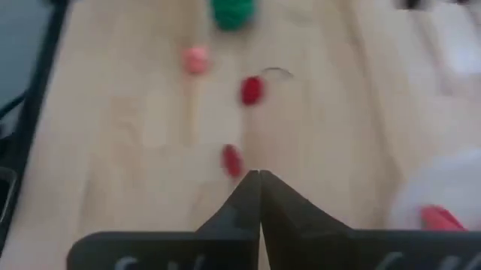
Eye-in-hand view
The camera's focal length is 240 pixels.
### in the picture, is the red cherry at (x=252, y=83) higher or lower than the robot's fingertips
Higher.

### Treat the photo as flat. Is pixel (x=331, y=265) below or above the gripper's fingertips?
Below.

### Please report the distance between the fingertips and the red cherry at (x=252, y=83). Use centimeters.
About 14.5 cm.

